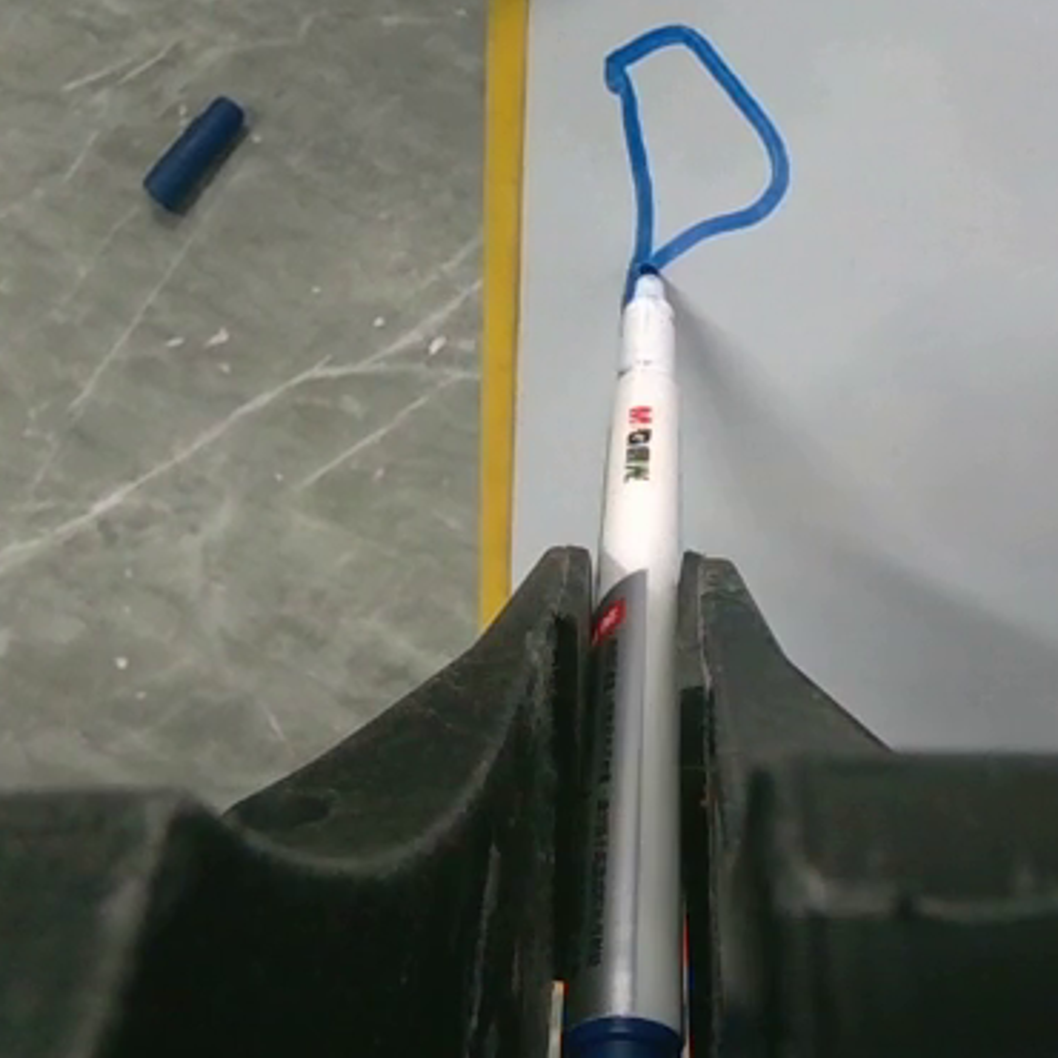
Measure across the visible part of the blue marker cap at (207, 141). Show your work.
Actual size ≈ 4.3 cm
Opposite edges: (155, 207), (237, 104)
Size in pixels = √((237 − 155)² + (207 − 104)²) = 132 px
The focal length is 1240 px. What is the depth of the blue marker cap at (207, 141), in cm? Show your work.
Distance = focal length × actual size / size in pixels = 1240 × 4.3 / 132 = 40.4 cm
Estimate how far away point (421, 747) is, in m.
0.091
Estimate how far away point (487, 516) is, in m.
0.241
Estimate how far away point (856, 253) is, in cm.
21.0
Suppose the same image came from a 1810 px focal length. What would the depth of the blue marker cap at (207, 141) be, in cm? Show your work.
Distance = focal length × actual size / size in pixels = 1810 × 4.3 / 132 = 59.0 cm
